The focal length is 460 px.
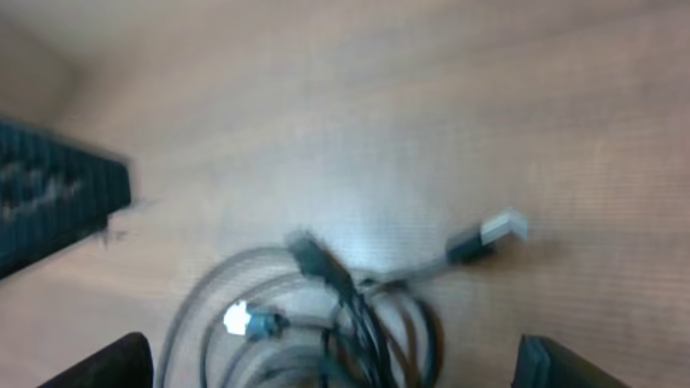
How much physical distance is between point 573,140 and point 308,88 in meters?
0.186

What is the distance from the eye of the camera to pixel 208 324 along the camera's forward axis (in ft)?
0.861

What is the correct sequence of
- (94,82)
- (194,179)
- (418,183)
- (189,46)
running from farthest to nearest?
(94,82)
(189,46)
(194,179)
(418,183)

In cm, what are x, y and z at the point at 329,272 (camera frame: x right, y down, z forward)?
(-0.8, 3.8, 22.1)

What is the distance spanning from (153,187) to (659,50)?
36.3 cm

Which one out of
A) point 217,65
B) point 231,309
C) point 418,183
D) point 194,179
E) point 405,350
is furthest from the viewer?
point 217,65

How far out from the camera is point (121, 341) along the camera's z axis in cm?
8.5

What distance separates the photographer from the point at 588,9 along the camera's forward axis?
0.205 meters

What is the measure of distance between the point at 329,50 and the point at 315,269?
16.9 cm

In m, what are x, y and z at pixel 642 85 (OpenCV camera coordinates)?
(0.113, -0.041, 0.174)

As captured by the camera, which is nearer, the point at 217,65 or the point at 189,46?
the point at 217,65

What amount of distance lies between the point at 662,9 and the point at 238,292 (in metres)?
0.241

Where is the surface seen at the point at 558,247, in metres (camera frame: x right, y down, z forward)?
(0.077, 0.019, 0.165)

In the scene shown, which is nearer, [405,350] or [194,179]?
[405,350]

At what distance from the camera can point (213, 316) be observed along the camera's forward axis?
0.263 metres

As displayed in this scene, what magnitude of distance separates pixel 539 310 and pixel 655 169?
63 millimetres

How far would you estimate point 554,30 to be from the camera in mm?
211

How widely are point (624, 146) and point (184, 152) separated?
1.071 feet

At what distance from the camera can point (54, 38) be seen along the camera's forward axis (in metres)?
0.783

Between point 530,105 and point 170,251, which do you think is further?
point 170,251

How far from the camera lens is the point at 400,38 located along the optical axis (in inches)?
11.02

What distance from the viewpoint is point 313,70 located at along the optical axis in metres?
0.323

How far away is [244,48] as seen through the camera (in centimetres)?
41.3
